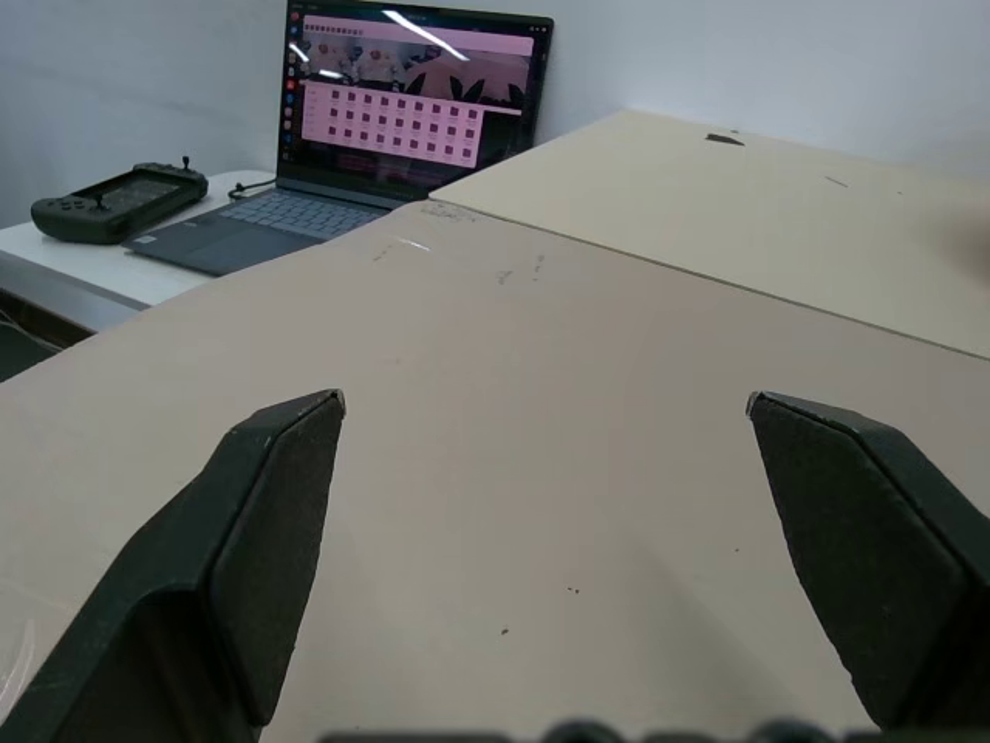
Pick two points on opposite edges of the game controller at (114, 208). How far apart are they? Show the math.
Physical span ≈ 17.8 cm
Opposite edges: (45, 233), (203, 176)
Span in pixels = √((203 − 45)² + (233 − 176)²) = 168 px
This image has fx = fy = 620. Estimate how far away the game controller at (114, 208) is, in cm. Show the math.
Distance from the camera = focal length × physical span / span in pixels = 620 × 17.8 / 168 = 65.7 cm
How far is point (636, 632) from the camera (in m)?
0.13
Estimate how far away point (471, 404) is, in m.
0.19
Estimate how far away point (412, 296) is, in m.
0.25
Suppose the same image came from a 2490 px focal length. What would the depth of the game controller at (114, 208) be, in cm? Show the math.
Distance from the camera = focal length × physical span / span in pixels = 2490 × 17.8 / 168 = 263.8 cm
